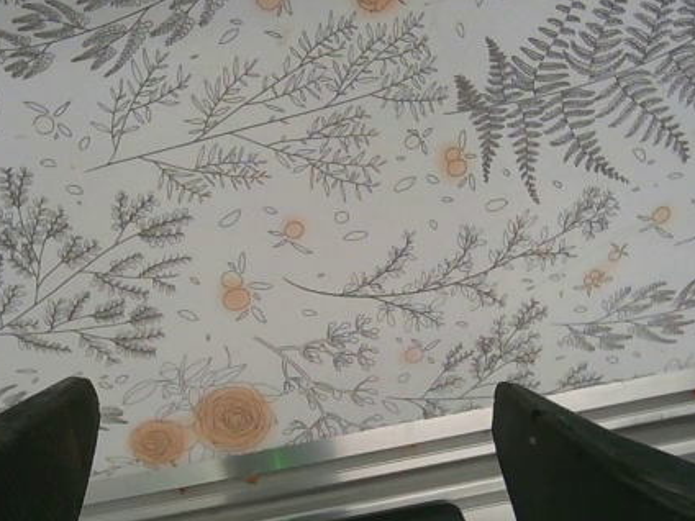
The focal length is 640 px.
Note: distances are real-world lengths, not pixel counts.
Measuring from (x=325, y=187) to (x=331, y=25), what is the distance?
6.8 centimetres

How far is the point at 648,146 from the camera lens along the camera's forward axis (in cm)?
31.5

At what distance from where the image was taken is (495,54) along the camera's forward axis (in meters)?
0.290

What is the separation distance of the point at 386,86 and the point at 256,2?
6.4 centimetres

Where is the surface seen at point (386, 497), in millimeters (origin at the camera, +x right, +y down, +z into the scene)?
(21, 132, 353)

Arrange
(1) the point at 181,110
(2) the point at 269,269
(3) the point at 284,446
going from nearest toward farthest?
(1) the point at 181,110, (2) the point at 269,269, (3) the point at 284,446

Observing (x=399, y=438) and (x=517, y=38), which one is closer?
(x=517, y=38)

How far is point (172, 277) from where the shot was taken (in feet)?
0.967

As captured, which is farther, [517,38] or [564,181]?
[564,181]

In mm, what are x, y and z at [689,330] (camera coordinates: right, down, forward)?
(178, 37, 351)

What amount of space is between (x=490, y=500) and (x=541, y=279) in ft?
0.440

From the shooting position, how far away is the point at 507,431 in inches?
5.64

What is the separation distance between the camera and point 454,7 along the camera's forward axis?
0.923 ft

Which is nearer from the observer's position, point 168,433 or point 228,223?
point 228,223

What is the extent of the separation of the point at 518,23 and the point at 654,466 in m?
0.232

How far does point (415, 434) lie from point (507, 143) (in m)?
0.156

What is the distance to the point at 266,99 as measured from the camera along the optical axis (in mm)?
279

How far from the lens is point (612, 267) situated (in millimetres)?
331

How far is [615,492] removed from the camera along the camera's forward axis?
9.9 cm

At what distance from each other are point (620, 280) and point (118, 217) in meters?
0.246

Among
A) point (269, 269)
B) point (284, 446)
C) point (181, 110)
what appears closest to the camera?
point (181, 110)

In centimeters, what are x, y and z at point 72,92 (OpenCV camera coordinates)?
(-11.5, -7.0, 26.4)

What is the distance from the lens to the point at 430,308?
32.2 cm
